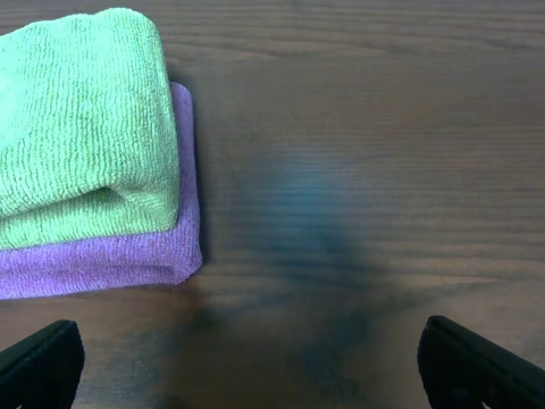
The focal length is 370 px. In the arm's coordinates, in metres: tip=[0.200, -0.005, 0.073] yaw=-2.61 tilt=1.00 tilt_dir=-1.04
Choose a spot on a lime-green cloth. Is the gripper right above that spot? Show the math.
Lime-green cloth: pixel (27, 138)
Going straight down, the gripper lands at: (240, 375)
Gap right in the image ≈ -0.079 m
Gap up in the image ≈ 0.071 m
Image right, in the arm's axes = (cos(yaw), sin(yaw)) = (cos(-2.61), sin(-2.61)) = (-0.862, -0.507)
Image up, in the arm's axes = (-sin(yaw), cos(yaw)) = (0.507, -0.862)
Move = gap right · image right + gap up · image up = -0.079 · (-0.862, -0.507) + 0.071 · (0.507, -0.862) = (0.104, -0.021) m
Goal = tip + move = (0.200, -0.005) + (0.104, -0.021) = (0.304, -0.026) m
Distance to move = √(0.104² + (-0.021)²) = 0.106 m
Lined up (within 0.02 m)? 0.106 ≥ 0.02, so no
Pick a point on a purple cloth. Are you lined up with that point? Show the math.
Purple cloth: pixel (98, 263)
Going straight down, the gripper lands at: (240, 375)
Gap right in the image ≈ -0.066 m
Gap up in the image ≈ 0.044 m
Image right, in the arm's axes = (cos(yaw), sin(yaw)) = (cos(-2.61), sin(-2.61)) = (-0.862, -0.507)
Image up, in the arm's axes = (-sin(yaw), cos(yaw)) = (0.507, -0.862)
Move = gap right · image right + gap up · image up = -0.066 · (-0.862, -0.507) + 0.044 · (0.507, -0.862) = (0.079, -0.004) m
Goal = tip + move = (0.200, -0.005) + (0.079, -0.004) = (0.279, -0.009) m
Distance to move = √(0.079² + (-0.004)²) = 0.079 m
Lined up (within 0.02 m)? 0.079 ≥ 0.02, so no
